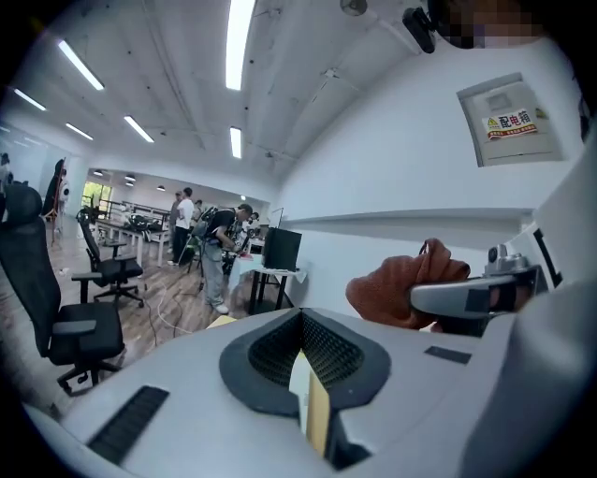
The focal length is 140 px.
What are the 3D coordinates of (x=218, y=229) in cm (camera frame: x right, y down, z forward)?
(-98.8, -11.6, 161.2)

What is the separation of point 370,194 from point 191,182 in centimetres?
515.7

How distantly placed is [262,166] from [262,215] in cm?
175.9

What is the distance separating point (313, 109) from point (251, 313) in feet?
10.879

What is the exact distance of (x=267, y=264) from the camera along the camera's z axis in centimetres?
161.3

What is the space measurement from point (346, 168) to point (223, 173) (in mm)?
4356

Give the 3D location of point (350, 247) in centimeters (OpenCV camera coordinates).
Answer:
(50.5, 8.2, 132.7)

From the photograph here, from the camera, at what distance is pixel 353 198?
1.211 metres

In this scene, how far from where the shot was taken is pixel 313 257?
197.3 centimetres

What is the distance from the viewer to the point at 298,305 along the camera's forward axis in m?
2.024

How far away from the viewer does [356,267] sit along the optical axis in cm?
120.2

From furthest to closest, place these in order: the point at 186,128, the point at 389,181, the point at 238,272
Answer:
the point at 186,128 → the point at 238,272 → the point at 389,181

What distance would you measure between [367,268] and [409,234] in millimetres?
430

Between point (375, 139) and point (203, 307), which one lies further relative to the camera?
point (203, 307)

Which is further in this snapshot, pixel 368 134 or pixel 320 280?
pixel 320 280

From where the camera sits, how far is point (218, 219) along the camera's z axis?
1649 millimetres

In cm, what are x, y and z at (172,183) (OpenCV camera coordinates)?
(-436.2, -191.7, 376.9)

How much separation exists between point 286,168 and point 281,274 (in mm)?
3640

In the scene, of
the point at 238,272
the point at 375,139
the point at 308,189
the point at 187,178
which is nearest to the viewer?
the point at 375,139

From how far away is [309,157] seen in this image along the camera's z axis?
104.20 inches

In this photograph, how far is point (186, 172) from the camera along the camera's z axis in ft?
12.101

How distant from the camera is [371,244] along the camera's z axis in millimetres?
1093

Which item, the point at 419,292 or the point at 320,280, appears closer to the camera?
the point at 419,292
